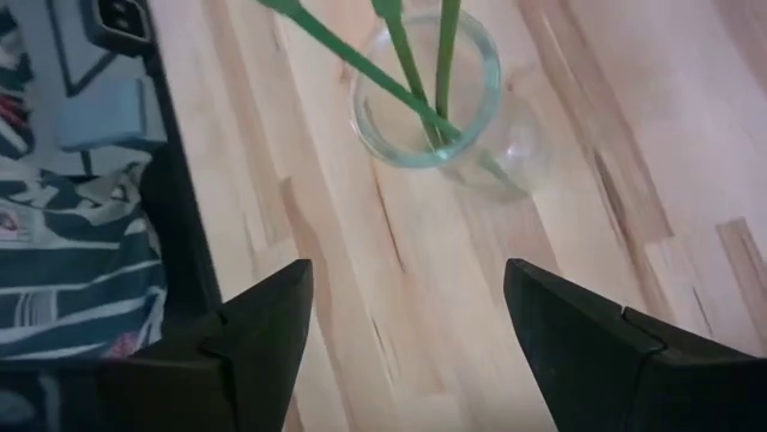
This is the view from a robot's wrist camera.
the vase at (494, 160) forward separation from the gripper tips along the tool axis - 0.162 meters
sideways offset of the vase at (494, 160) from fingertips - 0.065 meters to the right
